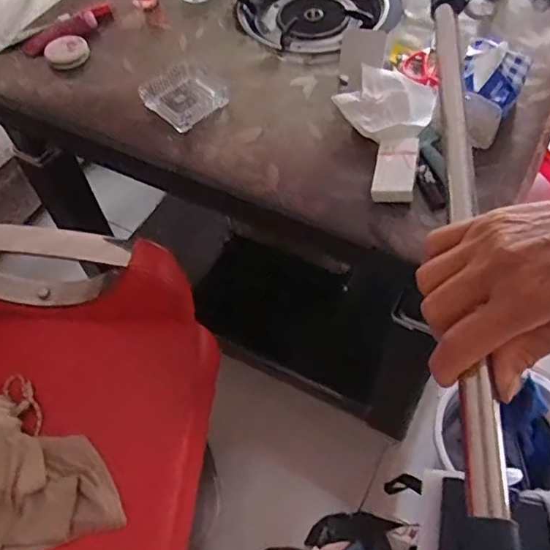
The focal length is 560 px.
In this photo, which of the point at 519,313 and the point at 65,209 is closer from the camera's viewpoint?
the point at 519,313

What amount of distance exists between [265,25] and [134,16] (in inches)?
9.31

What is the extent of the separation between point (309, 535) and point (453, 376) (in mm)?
1025

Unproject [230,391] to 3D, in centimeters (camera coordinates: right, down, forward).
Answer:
(-10.4, 27.3, 133.6)

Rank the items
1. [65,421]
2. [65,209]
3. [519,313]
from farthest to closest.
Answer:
[65,209]
[65,421]
[519,313]

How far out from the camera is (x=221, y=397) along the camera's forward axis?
1.327 metres

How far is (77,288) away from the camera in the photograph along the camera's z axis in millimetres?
1032

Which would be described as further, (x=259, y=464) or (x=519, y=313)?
(x=259, y=464)

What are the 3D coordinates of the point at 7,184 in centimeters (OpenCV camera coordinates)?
(-68.3, -23.1, 143.4)

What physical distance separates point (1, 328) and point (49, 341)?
0.380ft

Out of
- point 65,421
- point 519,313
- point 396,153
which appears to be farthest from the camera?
point 65,421

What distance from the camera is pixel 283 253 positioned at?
4.110 ft

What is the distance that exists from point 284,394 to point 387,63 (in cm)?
78.5

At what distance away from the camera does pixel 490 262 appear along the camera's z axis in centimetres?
27.4

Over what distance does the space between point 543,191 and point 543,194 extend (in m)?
0.019

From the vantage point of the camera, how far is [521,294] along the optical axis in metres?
0.260

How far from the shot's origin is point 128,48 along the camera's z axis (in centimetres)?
96.5

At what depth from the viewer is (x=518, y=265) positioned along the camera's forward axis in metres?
0.266

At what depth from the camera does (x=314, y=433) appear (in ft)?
4.271

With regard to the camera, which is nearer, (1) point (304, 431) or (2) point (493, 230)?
(2) point (493, 230)

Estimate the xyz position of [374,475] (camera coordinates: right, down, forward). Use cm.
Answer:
(21.8, 43.6, 124.2)

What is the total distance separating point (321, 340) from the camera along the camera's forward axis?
1.293 metres

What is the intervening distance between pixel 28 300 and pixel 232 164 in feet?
1.648
